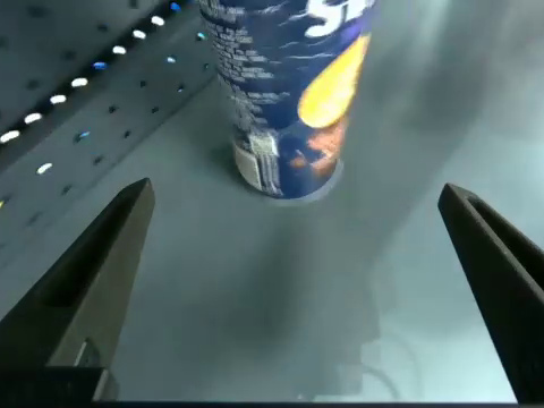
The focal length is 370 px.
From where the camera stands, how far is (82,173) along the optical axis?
231 mm

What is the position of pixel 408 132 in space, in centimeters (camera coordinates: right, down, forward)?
(9.3, -4.8, 25.5)

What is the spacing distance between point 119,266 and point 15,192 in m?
0.149

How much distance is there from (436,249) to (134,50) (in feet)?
0.701

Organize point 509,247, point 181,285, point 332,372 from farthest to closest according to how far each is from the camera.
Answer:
point 181,285, point 332,372, point 509,247

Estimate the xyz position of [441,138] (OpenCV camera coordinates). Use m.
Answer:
(0.113, -0.043, 0.250)

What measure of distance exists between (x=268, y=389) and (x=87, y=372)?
0.140 meters

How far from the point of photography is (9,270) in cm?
21.8

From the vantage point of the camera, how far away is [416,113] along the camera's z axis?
0.859 feet

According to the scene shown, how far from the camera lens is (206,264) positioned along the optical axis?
0.718 feet

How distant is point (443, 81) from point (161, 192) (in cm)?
21.7

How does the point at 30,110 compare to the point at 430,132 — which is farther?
the point at 430,132

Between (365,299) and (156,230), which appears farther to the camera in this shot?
(156,230)

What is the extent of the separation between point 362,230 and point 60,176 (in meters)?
0.182

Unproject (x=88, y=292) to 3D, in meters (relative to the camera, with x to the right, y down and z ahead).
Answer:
(-0.040, 0.019, 0.080)

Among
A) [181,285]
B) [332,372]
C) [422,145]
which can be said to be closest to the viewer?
[332,372]

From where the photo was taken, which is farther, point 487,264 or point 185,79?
point 185,79

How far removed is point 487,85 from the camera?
270 millimetres

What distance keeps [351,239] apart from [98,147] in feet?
0.540

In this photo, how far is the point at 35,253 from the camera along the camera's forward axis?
8.83 inches

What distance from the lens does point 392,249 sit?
215mm

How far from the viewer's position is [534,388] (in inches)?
3.21

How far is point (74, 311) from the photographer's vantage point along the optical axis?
0.246ft
